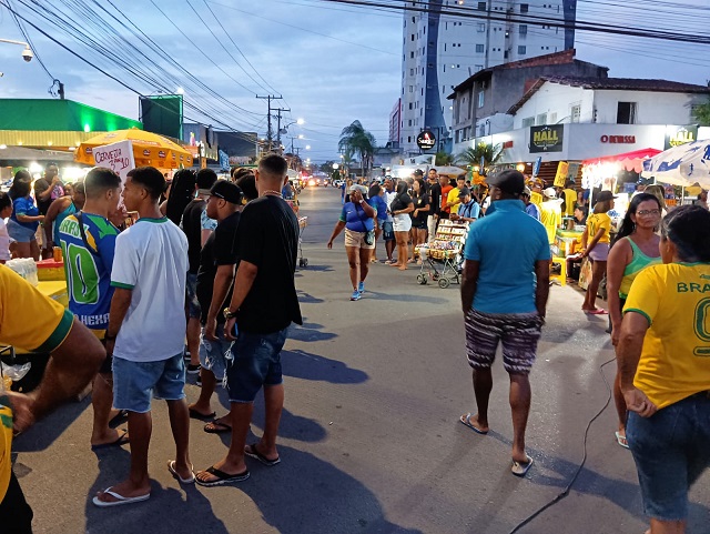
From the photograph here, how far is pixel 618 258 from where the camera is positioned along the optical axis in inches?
165

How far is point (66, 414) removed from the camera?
465cm

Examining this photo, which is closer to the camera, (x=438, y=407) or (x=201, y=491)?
(x=201, y=491)

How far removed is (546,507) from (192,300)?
142 inches

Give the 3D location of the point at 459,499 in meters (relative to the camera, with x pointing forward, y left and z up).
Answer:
(3.54, -0.66, -1.46)

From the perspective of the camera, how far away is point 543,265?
158 inches

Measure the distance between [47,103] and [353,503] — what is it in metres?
27.6

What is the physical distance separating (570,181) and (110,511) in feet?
64.4

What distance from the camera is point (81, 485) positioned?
361 centimetres

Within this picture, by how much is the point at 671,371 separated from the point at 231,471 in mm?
2653

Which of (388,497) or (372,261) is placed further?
(372,261)

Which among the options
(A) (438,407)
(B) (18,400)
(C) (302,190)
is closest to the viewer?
(B) (18,400)

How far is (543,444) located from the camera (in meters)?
4.30

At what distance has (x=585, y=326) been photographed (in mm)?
7871

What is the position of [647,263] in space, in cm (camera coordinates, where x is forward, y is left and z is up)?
(418, -218, 2)

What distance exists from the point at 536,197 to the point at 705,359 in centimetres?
994

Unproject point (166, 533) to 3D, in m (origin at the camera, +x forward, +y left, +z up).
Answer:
(3.14, 1.05, -1.49)

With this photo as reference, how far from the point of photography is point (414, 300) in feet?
30.4

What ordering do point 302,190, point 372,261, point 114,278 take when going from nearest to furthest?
point 114,278 → point 372,261 → point 302,190

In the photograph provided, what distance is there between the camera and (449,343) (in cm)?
691

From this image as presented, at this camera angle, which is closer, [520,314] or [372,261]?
[520,314]

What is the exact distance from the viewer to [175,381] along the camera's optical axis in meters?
3.56

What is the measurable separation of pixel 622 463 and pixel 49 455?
4.09 meters
